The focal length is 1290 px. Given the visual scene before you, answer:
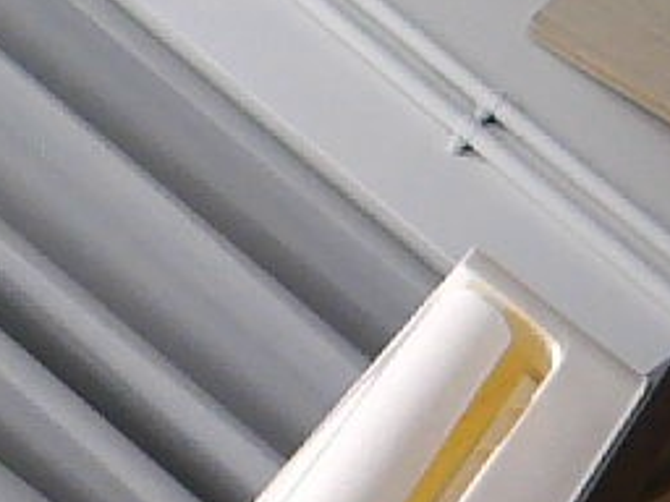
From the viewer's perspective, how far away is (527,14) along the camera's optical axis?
53.73 inches

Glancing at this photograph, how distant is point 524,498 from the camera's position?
377 mm

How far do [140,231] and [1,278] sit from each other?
126 mm

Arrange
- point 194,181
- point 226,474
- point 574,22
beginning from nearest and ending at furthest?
point 226,474, point 194,181, point 574,22

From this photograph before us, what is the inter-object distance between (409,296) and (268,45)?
0.280 m

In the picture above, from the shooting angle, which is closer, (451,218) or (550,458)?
(550,458)

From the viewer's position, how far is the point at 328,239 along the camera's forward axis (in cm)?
113.2

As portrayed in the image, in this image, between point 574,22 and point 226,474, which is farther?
point 574,22

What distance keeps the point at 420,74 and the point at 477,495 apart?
2.983ft

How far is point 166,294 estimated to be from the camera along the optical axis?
3.437ft

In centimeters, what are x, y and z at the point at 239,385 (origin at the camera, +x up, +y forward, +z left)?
(-10.8, 103.3, 7.7)

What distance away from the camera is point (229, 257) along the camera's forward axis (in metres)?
1.066

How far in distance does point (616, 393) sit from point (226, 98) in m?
0.815

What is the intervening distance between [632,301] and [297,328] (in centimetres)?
32.7

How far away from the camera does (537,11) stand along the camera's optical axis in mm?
1366

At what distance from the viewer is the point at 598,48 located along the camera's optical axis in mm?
1372

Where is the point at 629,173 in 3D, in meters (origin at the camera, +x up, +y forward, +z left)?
(0.076, 1.283, -0.291)

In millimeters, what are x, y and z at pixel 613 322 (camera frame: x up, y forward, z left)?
(-65, 1162, -251)

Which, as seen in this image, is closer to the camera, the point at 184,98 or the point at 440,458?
the point at 440,458

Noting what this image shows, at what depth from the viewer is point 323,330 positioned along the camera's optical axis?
106.4cm

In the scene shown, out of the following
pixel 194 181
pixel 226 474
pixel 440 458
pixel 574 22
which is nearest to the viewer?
pixel 440 458

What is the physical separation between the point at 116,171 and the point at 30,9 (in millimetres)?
194

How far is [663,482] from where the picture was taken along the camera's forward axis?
42.9cm
